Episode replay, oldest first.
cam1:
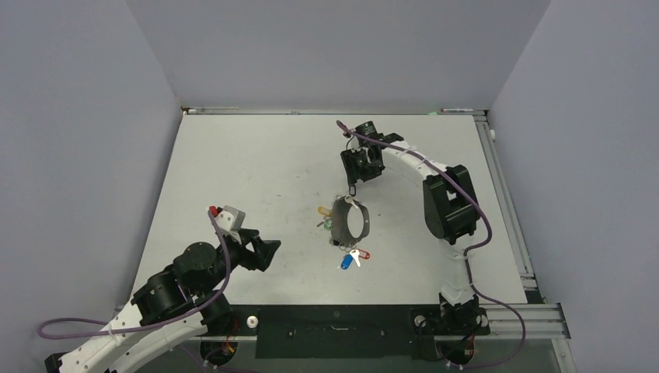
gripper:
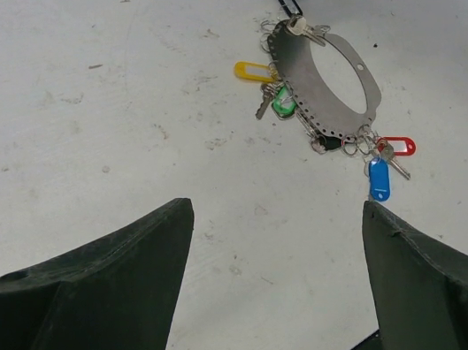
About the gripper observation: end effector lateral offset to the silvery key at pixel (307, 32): 2.3cm right
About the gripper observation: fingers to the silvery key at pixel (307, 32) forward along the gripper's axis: 33.7cm
